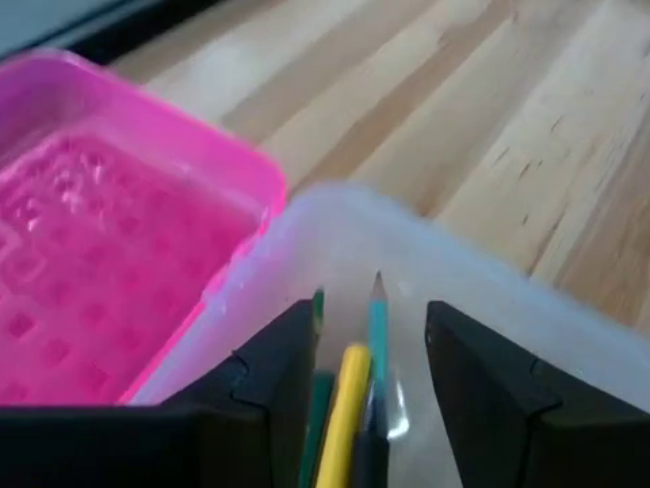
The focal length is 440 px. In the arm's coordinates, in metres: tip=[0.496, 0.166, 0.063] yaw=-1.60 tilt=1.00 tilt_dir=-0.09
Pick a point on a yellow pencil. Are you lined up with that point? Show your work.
Yellow pencil: at (344, 412)
Going straight down, the gripper lands at: (357, 381)
Gap right in the image ~ -0.005 m
Gap up in the image ~ -0.010 m
Image right, in the arm's axes = (cos(yaw), sin(yaw)) = (cos(-1.60), sin(-1.60)) = (-0.029, -1.000)
Image up, in the arm's axes = (-sin(yaw), cos(yaw)) = (1.000, -0.029)
Move = gap right * image right + gap up * image up = -0.005 * (-0.029, -1.000) + (-0.010) * (1.000, -0.029) = (-0.010, 0.005) m
New position = tip + move = (0.496, 0.166) + (-0.010, 0.005) = (0.486, 0.171) m
Length of the move = sqrt((-0.010)**2 + 0.005**2) = 0.011 m
Lined up (within 0.02 m)? 0.011 < 0.02, so yes
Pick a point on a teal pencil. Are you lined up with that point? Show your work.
Teal pencil: at (378, 326)
Going straight down, the gripper lands at: (357, 381)
Gap right in the image ~ 0.008 m
Gap up in the image ~ 0.023 m
Image right, in the arm's axes = (cos(yaw), sin(yaw)) = (cos(-1.60), sin(-1.60)) = (-0.029, -1.000)
Image up, in the arm's axes = (-sin(yaw), cos(yaw)) = (1.000, -0.029)
Move = gap right * image right + gap up * image up = 0.008 * (-0.029, -1.000) + 0.023 * (1.000, -0.029) = (0.023, -0.009) m
New position = tip + move = (0.496, 0.166) + (0.023, -0.009) = (0.519, 0.157) m
Length of the move = sqrt(0.023**2 + (-0.009)**2) = 0.025 m
Lined up (within 0.02 m)? 0.025 >= 0.02, so no
